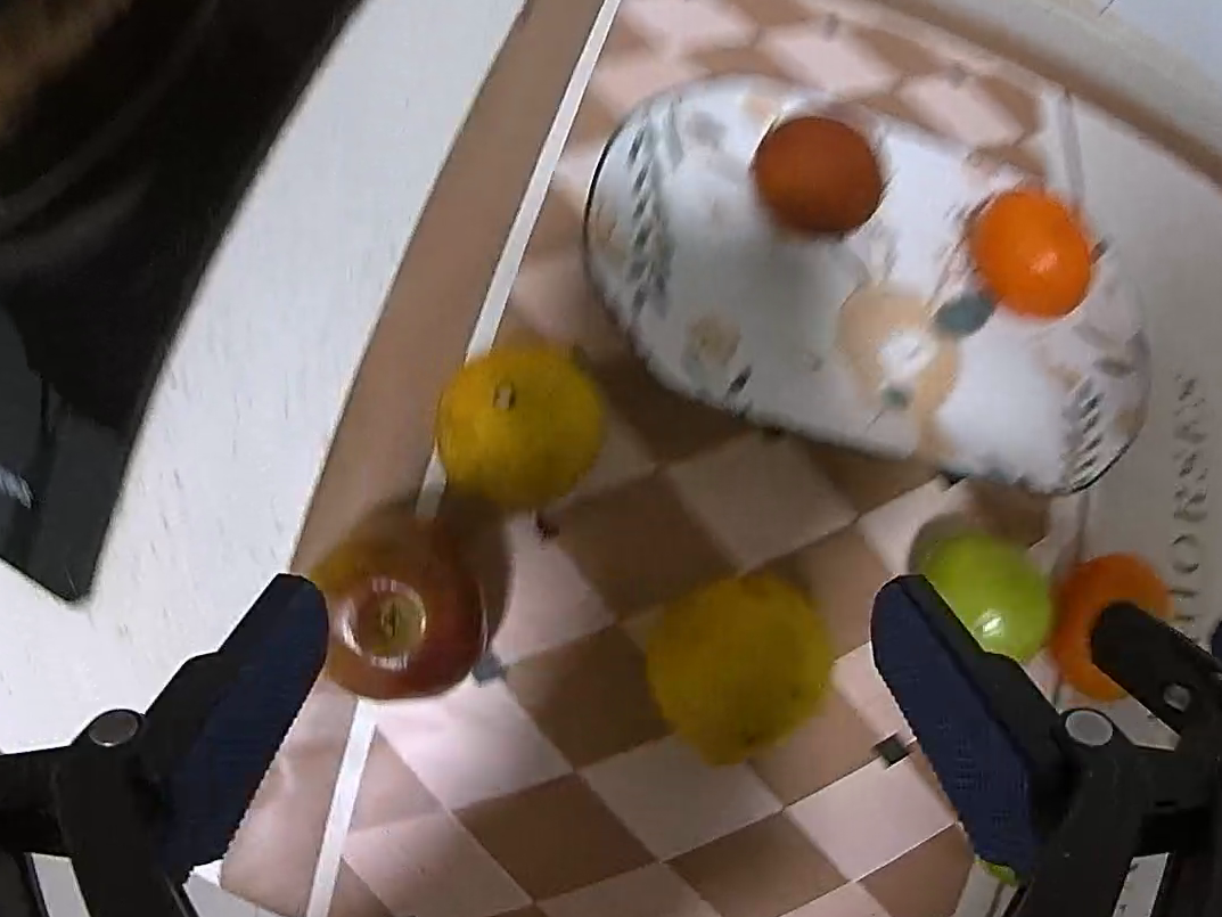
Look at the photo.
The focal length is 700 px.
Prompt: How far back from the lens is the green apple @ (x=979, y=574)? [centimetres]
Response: 22.3 cm.

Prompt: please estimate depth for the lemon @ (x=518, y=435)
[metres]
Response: 0.215 m.

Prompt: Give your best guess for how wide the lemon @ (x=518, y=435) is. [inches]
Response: 2.2 in.

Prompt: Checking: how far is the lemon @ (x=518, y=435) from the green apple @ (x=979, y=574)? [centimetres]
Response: 17.4 cm.

